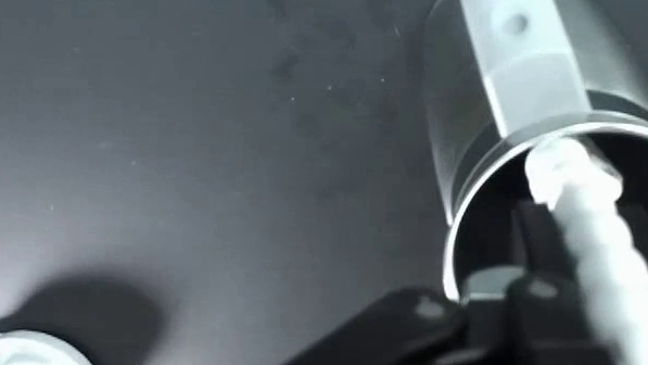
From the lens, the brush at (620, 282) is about 125 millimeters away.
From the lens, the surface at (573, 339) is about 104 millimeters away.
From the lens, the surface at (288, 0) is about 437 millimeters away.
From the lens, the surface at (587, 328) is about 112 millimeters away.
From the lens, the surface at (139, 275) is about 522 millimeters away.
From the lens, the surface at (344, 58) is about 447 millimeters away.
